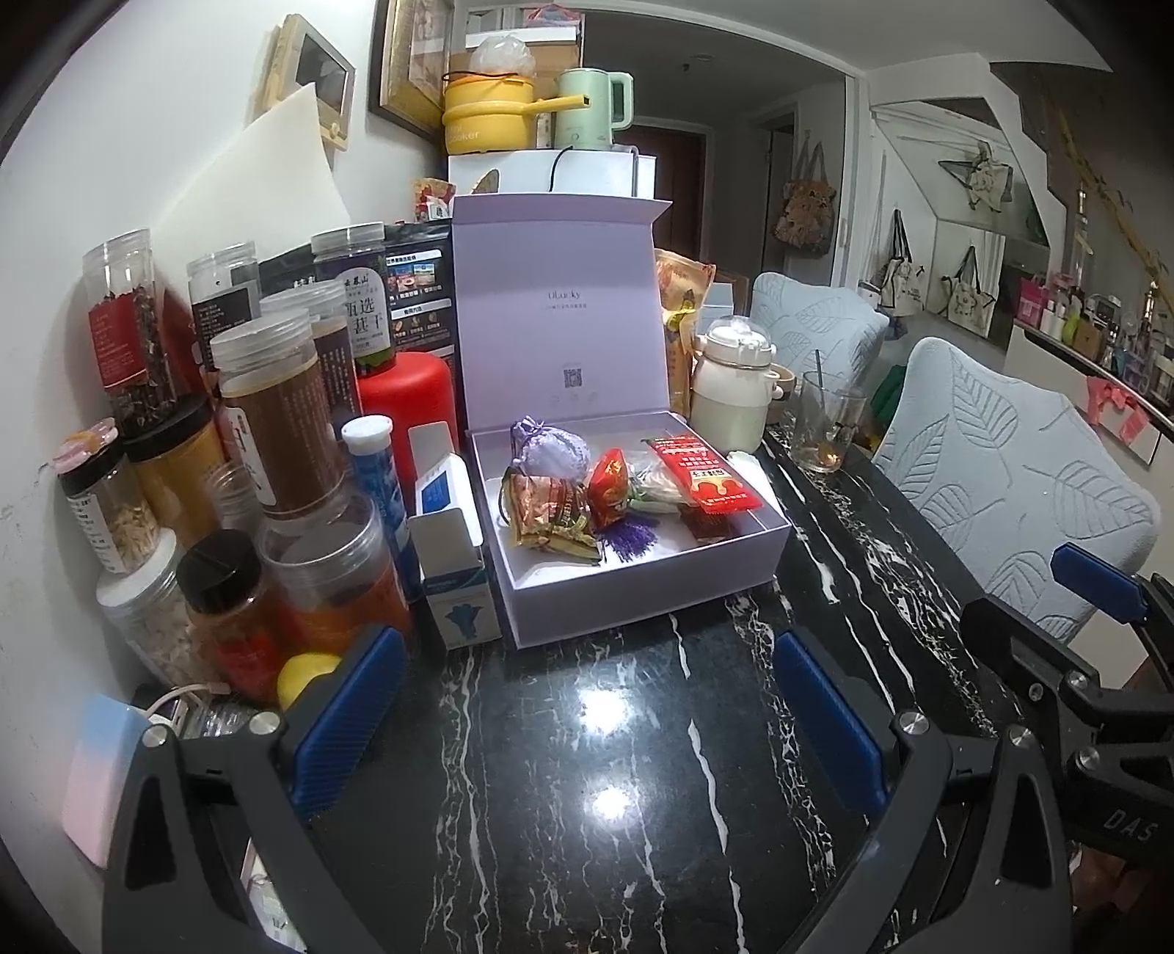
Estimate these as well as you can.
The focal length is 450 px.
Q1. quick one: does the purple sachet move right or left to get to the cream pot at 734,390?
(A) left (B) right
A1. B

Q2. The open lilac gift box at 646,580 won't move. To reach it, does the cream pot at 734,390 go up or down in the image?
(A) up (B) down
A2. B

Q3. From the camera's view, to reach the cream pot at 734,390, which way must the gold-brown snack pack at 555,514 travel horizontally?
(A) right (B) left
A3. A

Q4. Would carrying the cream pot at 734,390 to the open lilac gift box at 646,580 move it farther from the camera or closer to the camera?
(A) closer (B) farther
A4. A

